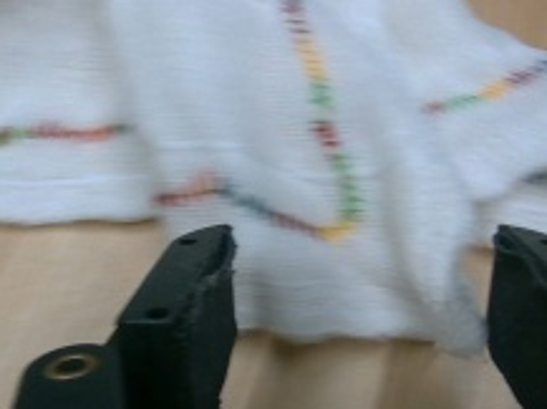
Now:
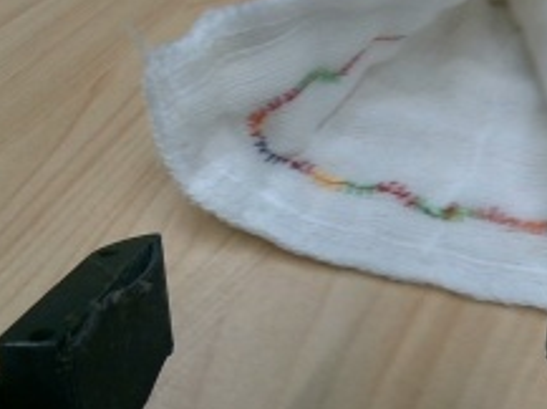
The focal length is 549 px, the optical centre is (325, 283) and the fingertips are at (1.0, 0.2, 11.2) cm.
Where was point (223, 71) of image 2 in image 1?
out of view
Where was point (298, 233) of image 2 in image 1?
out of view
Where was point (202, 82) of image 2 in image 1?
out of view
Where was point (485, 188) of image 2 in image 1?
[43, 103]
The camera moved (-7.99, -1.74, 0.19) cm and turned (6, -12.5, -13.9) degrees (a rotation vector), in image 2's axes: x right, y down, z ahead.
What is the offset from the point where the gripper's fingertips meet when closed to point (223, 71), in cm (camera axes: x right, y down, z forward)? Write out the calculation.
Match in image 1: out of view, so can't triangulate
Estimated depth: about 15.6 cm
Right of the camera = (x - centre x) * depth / focal length = (223 - 325) * 15.6 / 549 = -2.9 cm
Down from the camera = (y - centre y) * depth / focal length = (71 - 283) * 15.6 / 549 = -6.0 cm
From the fingertips = (right, down, depth) - fingertips = (-2.9, -6.0, 15.6) - (1.0, 0.2, 11.2) = (-3.9, -6.2, 4.4) cm
Between the fingers? no
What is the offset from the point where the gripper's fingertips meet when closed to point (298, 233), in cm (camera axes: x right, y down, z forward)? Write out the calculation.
Match in image 1: out of view, so can't triangulate
Estimated depth: about 15.9 cm
Right of the camera = (x - centre x) * depth / focal length = (298 - 325) * 15.9 / 549 = -0.8 cm
Down from the camera = (y - centre y) * depth / focal length = (233 - 283) * 15.9 / 549 = -1.4 cm
From the fingertips = (right, down, depth) - fingertips = (-0.8, -1.4, 15.9) - (1.0, 0.2, 11.2) = (-1.8, -1.6, 4.7) cm
Between the fingers? no
